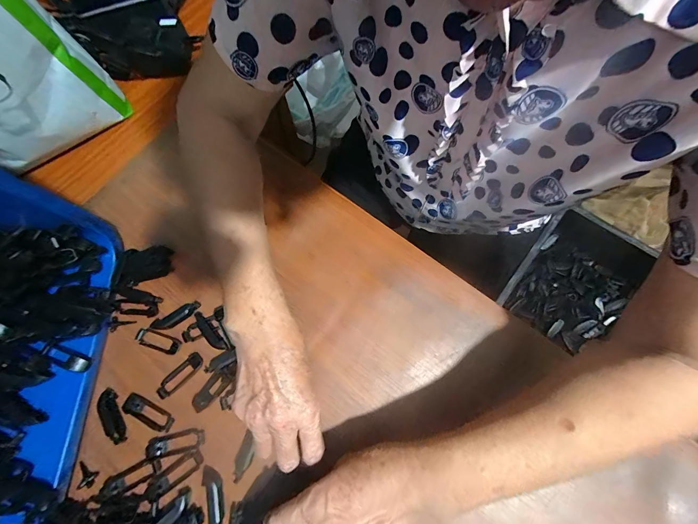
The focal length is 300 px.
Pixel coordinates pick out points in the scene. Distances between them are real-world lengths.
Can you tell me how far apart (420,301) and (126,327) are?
350 mm

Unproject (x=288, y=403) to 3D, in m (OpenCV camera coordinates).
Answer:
(-0.051, 0.118, 0.250)

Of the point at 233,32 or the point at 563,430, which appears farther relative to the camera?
the point at 233,32

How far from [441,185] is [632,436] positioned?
0.28 metres

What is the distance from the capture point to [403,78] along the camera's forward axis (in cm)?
27.2

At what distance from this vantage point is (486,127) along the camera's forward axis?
0.831ft

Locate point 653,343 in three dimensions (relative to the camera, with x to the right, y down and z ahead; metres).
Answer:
(0.207, 0.056, 0.204)

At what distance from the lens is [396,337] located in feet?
1.12

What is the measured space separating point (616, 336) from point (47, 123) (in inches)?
26.09

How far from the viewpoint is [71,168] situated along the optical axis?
1.435 feet

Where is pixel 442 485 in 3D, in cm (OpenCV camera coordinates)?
(6.9, 16.3, 21.9)

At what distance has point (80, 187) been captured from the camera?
43.0 centimetres

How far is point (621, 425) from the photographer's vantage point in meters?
0.19

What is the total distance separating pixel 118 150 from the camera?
44.2cm

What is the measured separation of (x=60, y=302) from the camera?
330 mm

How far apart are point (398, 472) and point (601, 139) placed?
0.29 meters

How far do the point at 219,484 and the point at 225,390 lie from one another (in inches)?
3.40

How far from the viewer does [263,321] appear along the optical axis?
0.25 meters

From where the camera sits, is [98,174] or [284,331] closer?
[284,331]

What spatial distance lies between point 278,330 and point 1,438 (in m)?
0.30

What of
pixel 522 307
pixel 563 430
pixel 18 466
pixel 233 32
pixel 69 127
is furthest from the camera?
pixel 522 307

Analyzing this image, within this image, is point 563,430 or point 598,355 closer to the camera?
point 563,430

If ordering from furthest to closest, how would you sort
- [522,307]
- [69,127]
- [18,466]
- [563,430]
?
1. [522,307]
2. [69,127]
3. [18,466]
4. [563,430]
